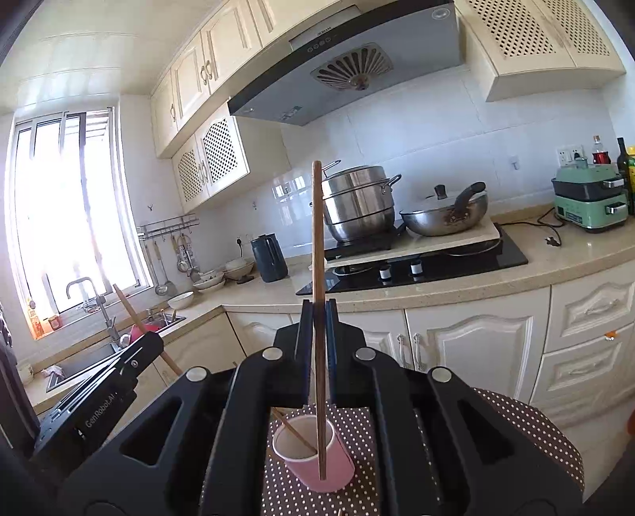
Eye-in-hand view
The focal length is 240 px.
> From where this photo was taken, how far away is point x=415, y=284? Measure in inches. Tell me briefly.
The distance from the camera to point x=415, y=284 is 25.0 inches.
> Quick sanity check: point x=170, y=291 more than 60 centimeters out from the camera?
yes
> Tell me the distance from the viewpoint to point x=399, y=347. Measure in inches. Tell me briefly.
From the viewpoint of this photo, point x=399, y=347 is 25.2 inches away.
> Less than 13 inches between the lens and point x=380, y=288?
no
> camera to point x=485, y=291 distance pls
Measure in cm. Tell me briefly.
Along the camera's viewing axis, point x=485, y=291 is 46.9 centimeters out.
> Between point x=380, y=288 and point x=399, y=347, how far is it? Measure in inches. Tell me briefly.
Point x=380, y=288 lies at a distance from point x=399, y=347 of about 7.3 inches.
